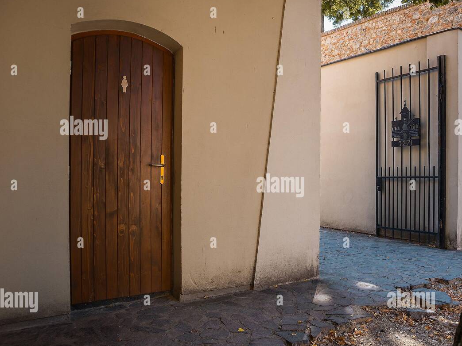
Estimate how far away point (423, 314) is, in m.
3.520
